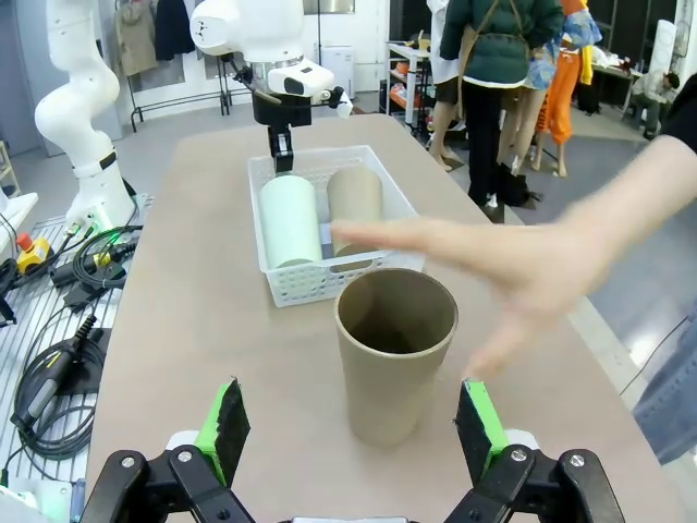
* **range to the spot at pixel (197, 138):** 935 mm
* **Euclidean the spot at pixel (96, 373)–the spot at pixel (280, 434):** 402 mm
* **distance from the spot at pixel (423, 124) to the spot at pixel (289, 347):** 2951 mm
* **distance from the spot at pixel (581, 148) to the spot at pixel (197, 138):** 3432 mm
